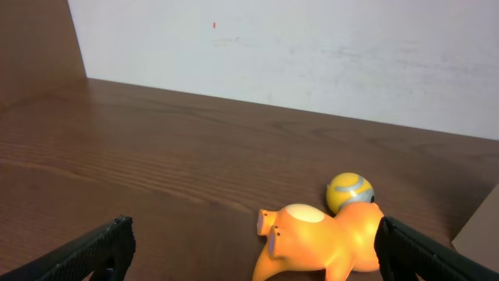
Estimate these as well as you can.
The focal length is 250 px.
- the orange toy animal alignment move from the gripper axis: right 0.06 meters and down 0.10 meters
- L/R of the yellow ball w.r.t. gripper: right
- the orange toy animal offset from fingertips along pointing direction: 0.09 meters
- the yellow ball forward separation from fingertips along the approach axis: 0.17 meters
